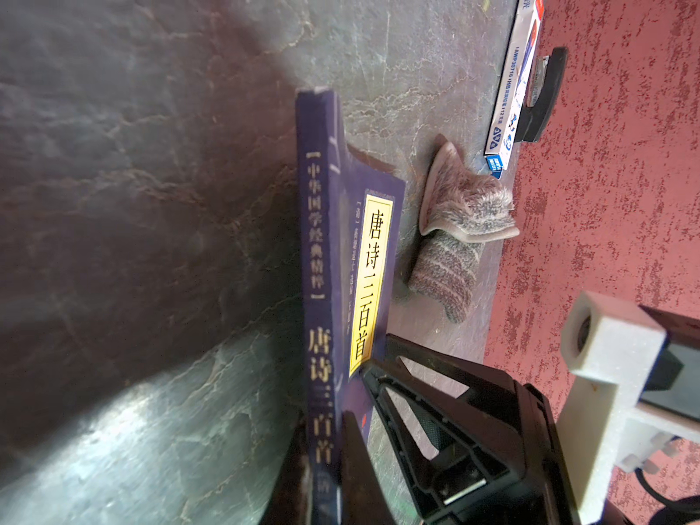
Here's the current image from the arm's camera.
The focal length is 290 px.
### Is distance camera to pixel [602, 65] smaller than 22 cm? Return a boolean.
false

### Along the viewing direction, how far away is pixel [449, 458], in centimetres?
16.5 cm

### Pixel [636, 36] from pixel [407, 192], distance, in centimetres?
49.3 cm

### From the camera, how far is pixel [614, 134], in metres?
0.473 m

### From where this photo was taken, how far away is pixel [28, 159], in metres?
0.059 m

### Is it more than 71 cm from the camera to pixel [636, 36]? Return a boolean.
false

